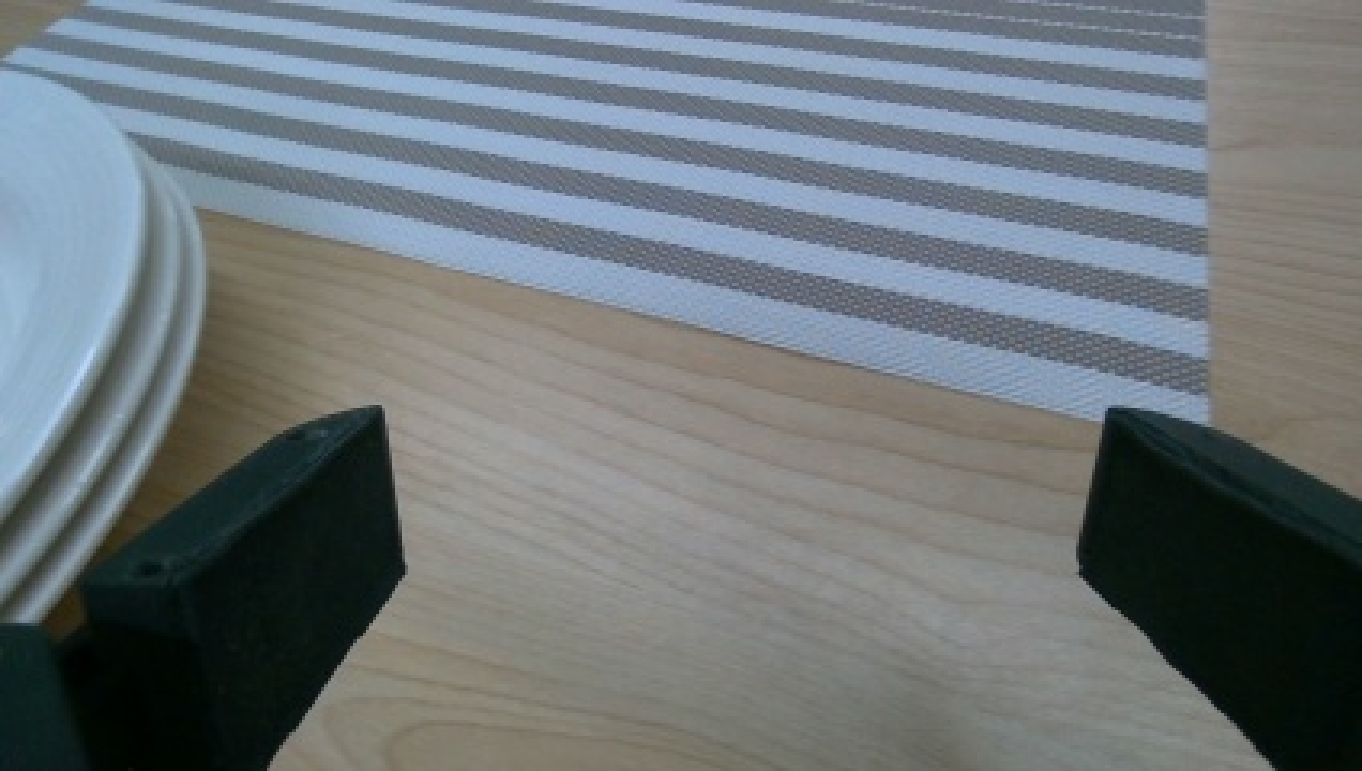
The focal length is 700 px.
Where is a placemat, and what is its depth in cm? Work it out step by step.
Pixel: (881, 184)
Opposite edges: (220, 210), (1206, 210)
Size in pixels = 1206 - 220 = 986 px
Physical size: about 29.7 cm
Depth = focal length * physical size / size in pixels = 700 * 29.7 / 986 = 21.1 cm
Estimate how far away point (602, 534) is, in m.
0.155
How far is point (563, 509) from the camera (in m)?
0.159
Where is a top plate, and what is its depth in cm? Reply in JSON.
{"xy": [72, 187], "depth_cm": 16.0}
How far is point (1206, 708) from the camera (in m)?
0.126
